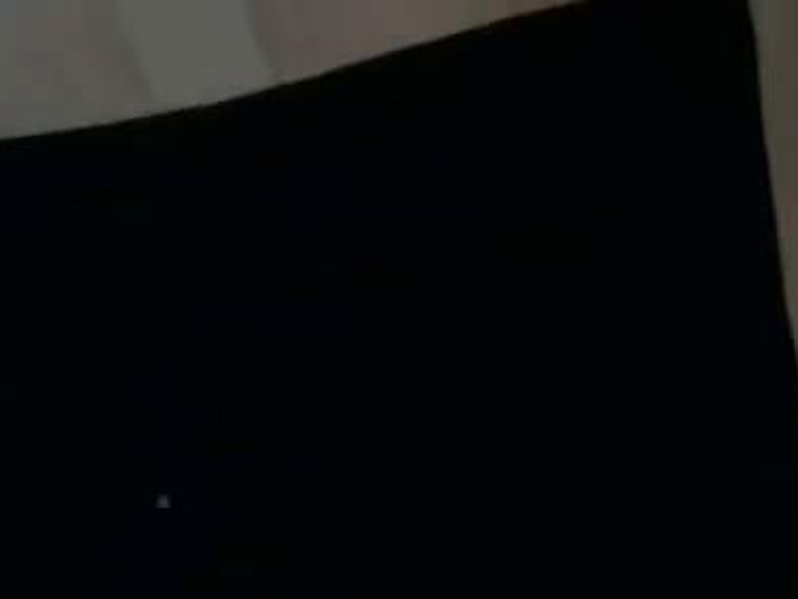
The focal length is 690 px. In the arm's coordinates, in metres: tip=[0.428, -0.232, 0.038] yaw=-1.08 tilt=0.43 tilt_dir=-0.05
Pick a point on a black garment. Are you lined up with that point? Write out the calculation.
Black garment: at (363, 307)
Where the gripper would land: (463, 470)
Gap right in the picture ≈ -0.021 m
Gap up in the picture ≈ 0.034 m
Picture right, in the arm's axes = (cos(yaw), sin(yaw)) = (cos(-1.08), sin(-1.08)) = (0.471, -0.882)
Picture up, in the arm's axes = (-sin(yaw), cos(yaw)) = (0.882, 0.471)
Move = gap right * picture right + gap up * picture up = -0.021 * (0.471, -0.882) + 0.034 * (0.882, 0.471) = (0.020, 0.035) m
New position = tip + move = (0.428, -0.232) + (0.020, 0.035) = (0.448, -0.197) m
Distance to move = sqrt(0.020^2 + 0.035^2) = 0.040 m
Lined up (within 0.02 m)? 0.040 >= 0.02, so no
